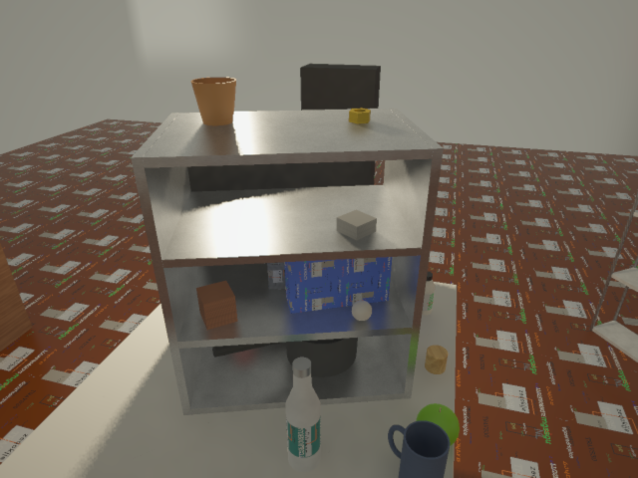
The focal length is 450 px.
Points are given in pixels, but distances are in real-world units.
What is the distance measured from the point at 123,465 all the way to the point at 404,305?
608 mm

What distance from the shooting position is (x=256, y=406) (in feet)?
3.047

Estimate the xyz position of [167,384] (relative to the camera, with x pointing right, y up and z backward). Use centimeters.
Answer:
(-33.4, -32.3, -99.4)

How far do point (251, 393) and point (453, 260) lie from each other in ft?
7.055

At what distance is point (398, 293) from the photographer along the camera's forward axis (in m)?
0.962

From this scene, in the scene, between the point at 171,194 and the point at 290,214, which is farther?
the point at 290,214

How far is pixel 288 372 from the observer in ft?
3.291

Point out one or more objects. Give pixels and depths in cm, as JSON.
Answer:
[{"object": "block", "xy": [356, 224], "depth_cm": 80.4}, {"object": "nut", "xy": [359, 116], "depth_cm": 84.2}, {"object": "bottle", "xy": [303, 419], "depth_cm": 74.5}, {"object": "ball", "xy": [361, 310], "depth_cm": 86.3}]

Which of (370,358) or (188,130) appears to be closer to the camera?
(188,130)

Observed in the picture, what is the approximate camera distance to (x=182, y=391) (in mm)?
890

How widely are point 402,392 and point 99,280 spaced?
2254 mm

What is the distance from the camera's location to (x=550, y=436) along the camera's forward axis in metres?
1.693

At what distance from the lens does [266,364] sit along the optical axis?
3.364 feet

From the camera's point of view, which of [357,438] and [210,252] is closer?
[210,252]

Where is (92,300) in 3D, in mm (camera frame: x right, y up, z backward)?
(-1249, -338, -2477)

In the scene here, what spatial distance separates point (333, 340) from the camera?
1.094 m

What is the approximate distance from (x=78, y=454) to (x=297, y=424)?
0.434 metres

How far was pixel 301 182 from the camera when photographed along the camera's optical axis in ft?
3.897
